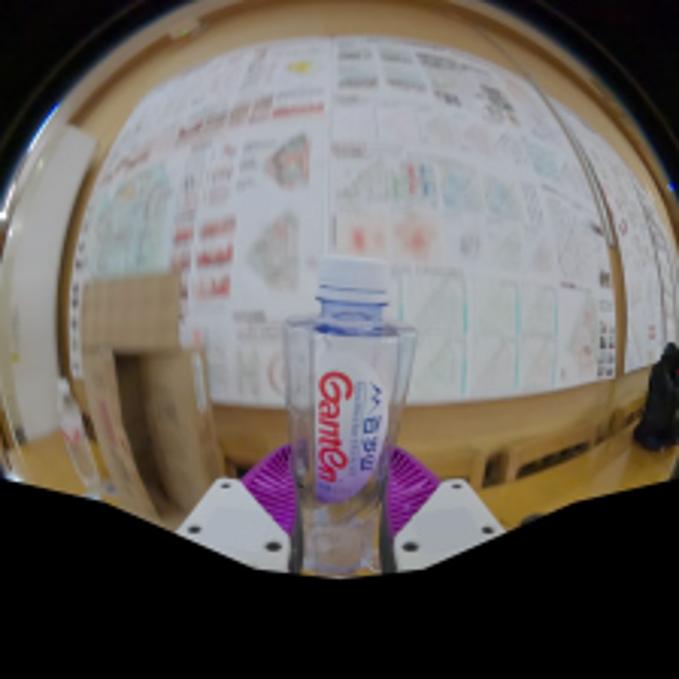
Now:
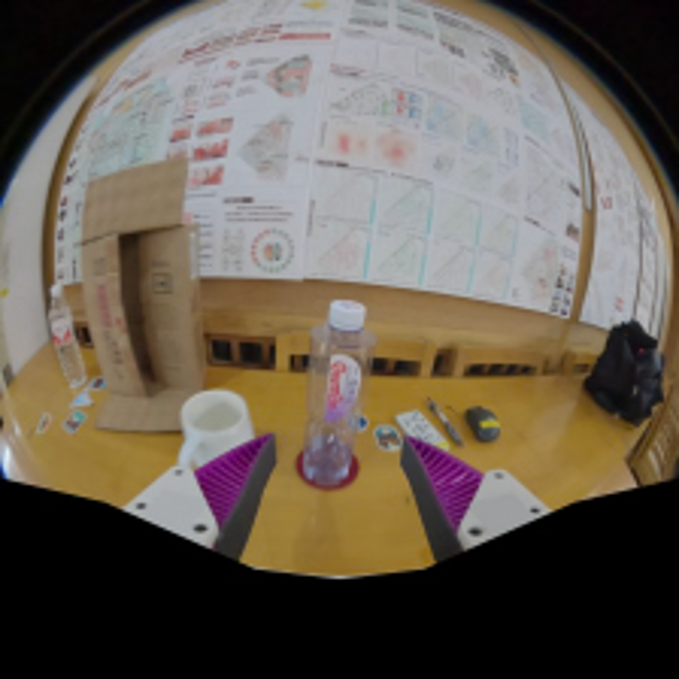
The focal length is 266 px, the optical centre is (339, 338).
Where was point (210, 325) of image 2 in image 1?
[231, 450]
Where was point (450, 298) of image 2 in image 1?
[496, 400]
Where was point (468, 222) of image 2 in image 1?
[506, 309]
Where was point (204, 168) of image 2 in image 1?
[210, 277]
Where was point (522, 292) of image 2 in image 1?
[570, 369]
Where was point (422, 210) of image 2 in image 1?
[456, 307]
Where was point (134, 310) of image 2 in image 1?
[142, 432]
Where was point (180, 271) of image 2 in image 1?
[183, 400]
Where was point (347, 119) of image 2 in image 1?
[357, 209]
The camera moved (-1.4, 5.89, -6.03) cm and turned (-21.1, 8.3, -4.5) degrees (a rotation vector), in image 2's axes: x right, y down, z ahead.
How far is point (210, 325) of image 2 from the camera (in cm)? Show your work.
Match in image 1: (231, 450)
Lens distortion: too large to triangulate
Estimated depth ≈ 56.5 cm
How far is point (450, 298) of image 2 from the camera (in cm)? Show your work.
Match in image 1: (496, 400)
Lens distortion: too large to triangulate
Estimated depth ≈ 58.3 cm
